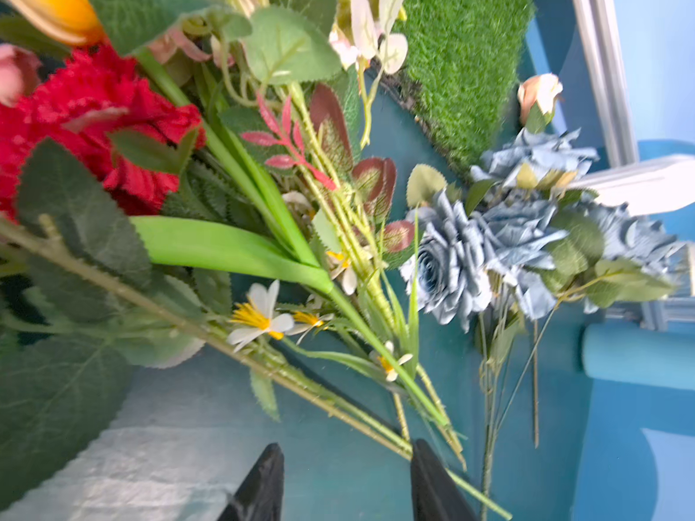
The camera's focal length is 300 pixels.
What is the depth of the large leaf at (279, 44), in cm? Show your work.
Real size ≈ 2.8 cm
Opposite edges: (245, 49), (327, 39)
Size in the image = √((327 − 245)² + (49 − 39)²) = 83 px
Depth = focal length × real size / size in the image = 300 × 2.8 / 83 = 10.1 cm
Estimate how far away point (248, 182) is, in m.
0.118
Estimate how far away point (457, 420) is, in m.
0.297
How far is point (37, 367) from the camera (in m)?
0.082
